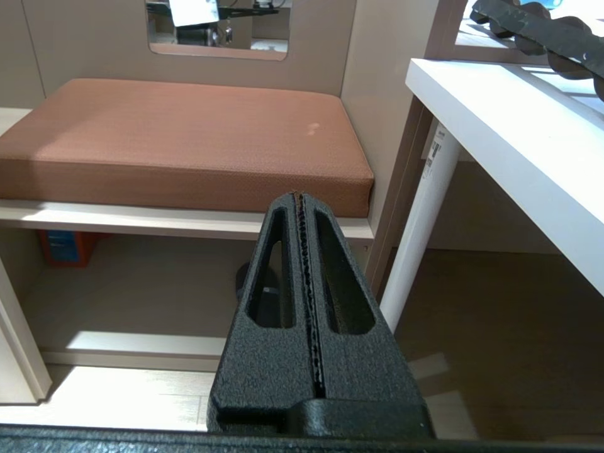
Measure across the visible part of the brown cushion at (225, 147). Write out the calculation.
True span ≈ 65.5 cm
Edge pixels: (1, 135), (365, 156)
Span in pixels = √((365 - 1)² + (156 - 135)²) = 365 px
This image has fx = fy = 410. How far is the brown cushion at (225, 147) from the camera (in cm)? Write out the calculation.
Distance = focal length · true span / span in pixels = 410 · 65.5 / 365 = 73.6 cm
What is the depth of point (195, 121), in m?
0.83
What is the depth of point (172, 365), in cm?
91.9
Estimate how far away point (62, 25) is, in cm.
96.0
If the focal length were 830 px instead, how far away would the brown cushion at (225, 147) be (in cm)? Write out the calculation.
Distance = focal length · true span / span in pixels = 830 · 65.5 / 365 = 148.9 cm
